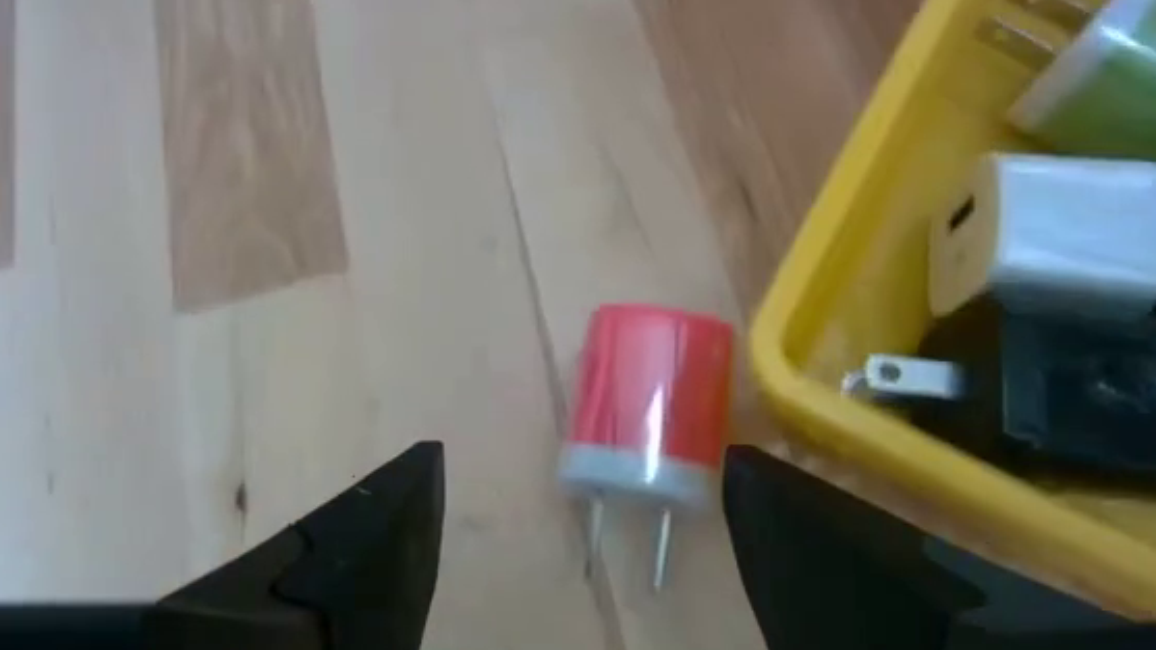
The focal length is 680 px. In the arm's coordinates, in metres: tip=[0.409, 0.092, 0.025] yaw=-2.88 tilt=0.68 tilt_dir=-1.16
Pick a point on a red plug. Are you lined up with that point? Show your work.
Red plug: pixel (652, 401)
Where the gripper would land if it went straight down: (590, 484)
Gap right in the picture ≈ 0.012 m
Gap up in the picture ≈ 0.014 m
Picture right, in the arm's axes = (cos(yaw), sin(yaw)) = (cos(-2.88), sin(-2.88)) = (-0.966, -0.259)
Picture up, in the arm's axes = (-sin(yaw), cos(yaw)) = (0.259, -0.966)
Move = gap right × picture right + gap up × picture up = 0.012 × (-0.966, -0.259) + 0.014 × (0.259, -0.966) = (-0.008, -0.017) m
New position = tip + move = (0.409, 0.092) + (-0.008, -0.017) = (0.401, 0.075) m
Distance to move = √((-0.008)² + (-0.017)²) = 0.019 m
Lined up (within 0.02 m)? 0.019 < 0.02, so yes
